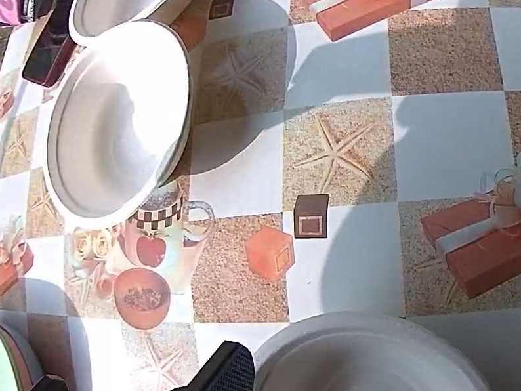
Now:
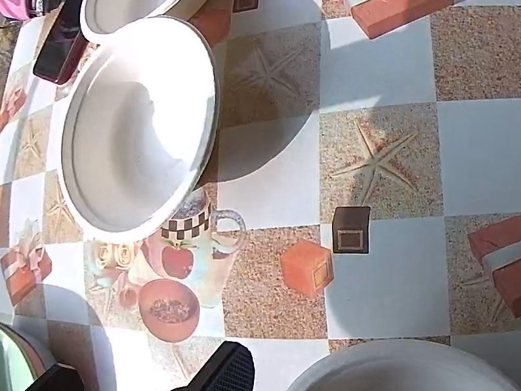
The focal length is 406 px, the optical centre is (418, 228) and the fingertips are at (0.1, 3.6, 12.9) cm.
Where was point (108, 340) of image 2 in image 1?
[84, 330]
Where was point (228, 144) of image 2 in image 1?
[200, 139]
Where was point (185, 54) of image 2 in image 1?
[164, 55]
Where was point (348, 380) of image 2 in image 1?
[305, 358]
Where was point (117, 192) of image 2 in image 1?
[97, 185]
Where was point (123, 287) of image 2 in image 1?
[99, 277]
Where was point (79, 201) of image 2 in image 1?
[62, 192]
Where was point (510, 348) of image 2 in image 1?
[464, 329]
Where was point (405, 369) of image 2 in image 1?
[360, 348]
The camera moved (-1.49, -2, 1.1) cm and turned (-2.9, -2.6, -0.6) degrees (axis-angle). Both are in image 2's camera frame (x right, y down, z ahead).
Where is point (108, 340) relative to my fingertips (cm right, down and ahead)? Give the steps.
Match in image 1: (84, 330)
Lens distortion: large, but it has little effect on this depth
With the camera's turn undone = (84, 330) rotated by (2.9, 2.6, 0.6) degrees = (116, 302)
Parallax in y = 302 - 340 = -38 px
Pixels from centre = 302 - 228 = 74 px
Depth = (focal length × move down - pixels from centre × move ahead) / parallax = (406 × (-2) - 74 × 1.1) / (-38) = (-812 - 81.4) / (-38) = -893.4 / (-38) = 23.5 cm
Right of the camera ≈ -23.8 cm
Down from the camera ≈ 8.6 cm
Offset = (right, down, depth) - fingertips = (-23.8, 8.6, 23.5) - (0.1, 3.6, 12.9) = (-23.9, 5.0, 10.6) cm
Is that point where the fingertips would close? no
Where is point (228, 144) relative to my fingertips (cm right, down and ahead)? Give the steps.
Match in image 1: (200, 139)
Lens distortion: too large to triangulate
Estimated depth ≈ 22.7 cm
Right of the camera ≈ -11.7 cm
Down from the camera ≈ -5.2 cm
Offset = (right, down, depth) - fingertips = (-11.7, -5.2, 22.7) - (0.1, 3.6, 12.9) = (-11.8, -8.8, 9.8) cm
Is that point where the fingertips would close? no
